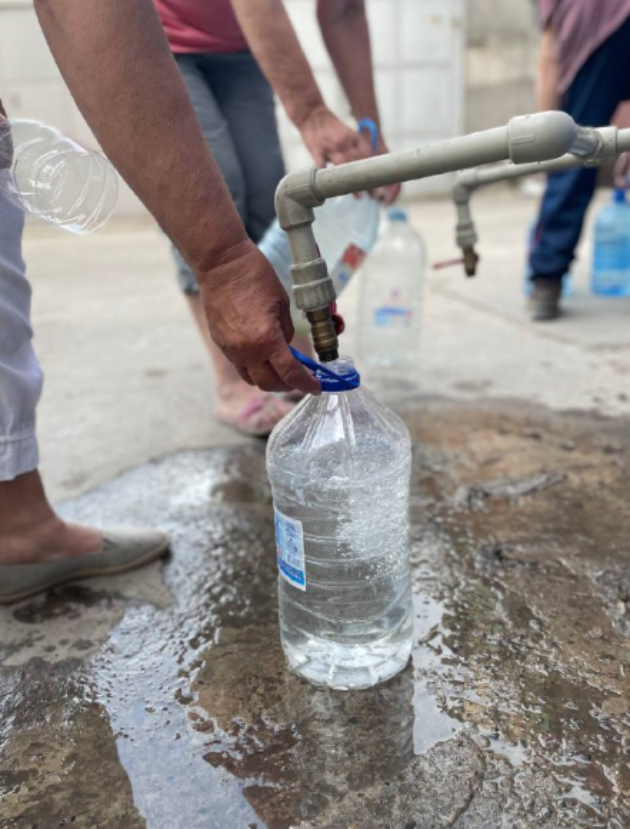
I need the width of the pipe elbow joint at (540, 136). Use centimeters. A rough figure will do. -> Something like 4 centimeters.
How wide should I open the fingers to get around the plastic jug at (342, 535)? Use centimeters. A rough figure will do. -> Probably around 15 centimeters.
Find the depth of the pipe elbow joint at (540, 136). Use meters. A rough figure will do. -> Somewhere near 1.02 meters.
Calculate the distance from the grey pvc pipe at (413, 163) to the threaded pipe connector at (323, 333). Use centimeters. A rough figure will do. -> My estimate is 20 centimeters.
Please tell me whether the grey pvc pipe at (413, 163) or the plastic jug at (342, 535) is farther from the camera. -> That would be the plastic jug.
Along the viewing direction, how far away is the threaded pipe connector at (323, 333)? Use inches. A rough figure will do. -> It's roughly 47 inches from the lens.
